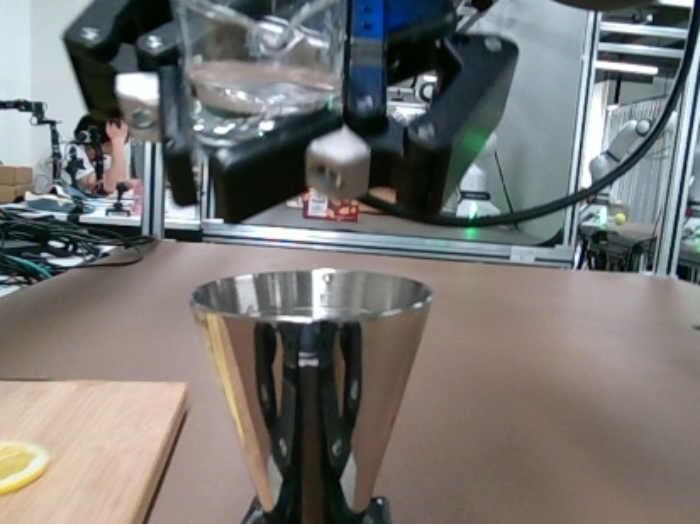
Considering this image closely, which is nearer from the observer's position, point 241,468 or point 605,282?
point 241,468

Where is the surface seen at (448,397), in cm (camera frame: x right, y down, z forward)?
(8.2, 11.4, 54.4)

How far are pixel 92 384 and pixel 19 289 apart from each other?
1.508ft

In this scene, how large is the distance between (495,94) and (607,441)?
0.334m

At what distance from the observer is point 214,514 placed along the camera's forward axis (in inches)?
13.17

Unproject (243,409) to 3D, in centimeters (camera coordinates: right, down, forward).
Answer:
(-1.9, 2.6, 11.4)

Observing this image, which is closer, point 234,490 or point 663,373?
point 234,490

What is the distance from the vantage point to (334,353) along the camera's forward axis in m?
0.105

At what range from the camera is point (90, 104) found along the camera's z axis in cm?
25.5

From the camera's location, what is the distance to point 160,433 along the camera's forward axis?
0.388m

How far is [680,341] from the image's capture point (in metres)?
0.837

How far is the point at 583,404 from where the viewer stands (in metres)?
0.555

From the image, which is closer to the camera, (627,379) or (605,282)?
(627,379)

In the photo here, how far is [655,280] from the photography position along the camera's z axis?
57.51 inches

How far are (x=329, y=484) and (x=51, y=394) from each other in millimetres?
382

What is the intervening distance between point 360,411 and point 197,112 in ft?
0.422

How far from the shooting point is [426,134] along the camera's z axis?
0.684ft

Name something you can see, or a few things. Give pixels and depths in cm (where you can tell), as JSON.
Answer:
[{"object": "steel jigger", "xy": [307, 416], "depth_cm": 10.8}, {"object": "clear glass beaker", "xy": [261, 17]}]
